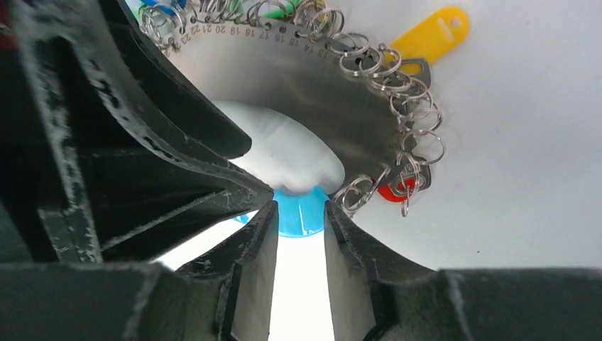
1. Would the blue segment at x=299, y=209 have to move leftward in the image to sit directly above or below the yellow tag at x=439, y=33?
No.
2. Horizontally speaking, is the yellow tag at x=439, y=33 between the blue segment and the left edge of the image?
No.
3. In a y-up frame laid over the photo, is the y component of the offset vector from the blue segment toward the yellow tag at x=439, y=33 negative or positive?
Positive.
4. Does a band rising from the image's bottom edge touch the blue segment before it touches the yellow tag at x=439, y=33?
Yes.
